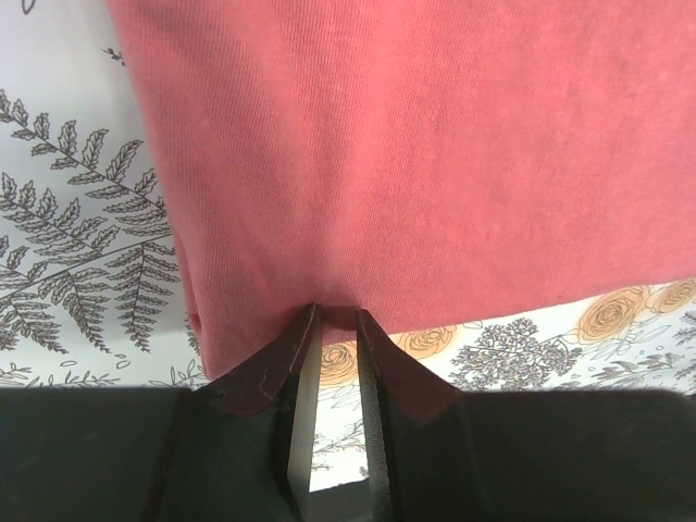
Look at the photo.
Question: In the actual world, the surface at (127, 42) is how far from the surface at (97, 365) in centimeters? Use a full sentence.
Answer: In the real scene, the surface at (127, 42) and the surface at (97, 365) are separated by 10.8 centimetres, point to point.

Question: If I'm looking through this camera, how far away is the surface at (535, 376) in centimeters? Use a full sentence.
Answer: The distance between the lens and the surface at (535, 376) is 23.4 centimetres.

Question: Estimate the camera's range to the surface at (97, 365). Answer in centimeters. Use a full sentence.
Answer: The range from the camera to the surface at (97, 365) is 14.8 centimetres.

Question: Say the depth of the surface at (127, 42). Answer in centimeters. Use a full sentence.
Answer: The camera sees the surface at (127, 42) at a depth of 9.1 centimetres.

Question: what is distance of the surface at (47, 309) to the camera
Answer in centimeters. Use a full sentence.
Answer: Seen from the camera, the surface at (47, 309) lies at a depth of 13.0 centimetres.

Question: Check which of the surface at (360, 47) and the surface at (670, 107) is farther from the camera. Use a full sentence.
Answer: Between the surface at (670, 107) and the surface at (360, 47), the one that lies farther from the camera is the surface at (670, 107).

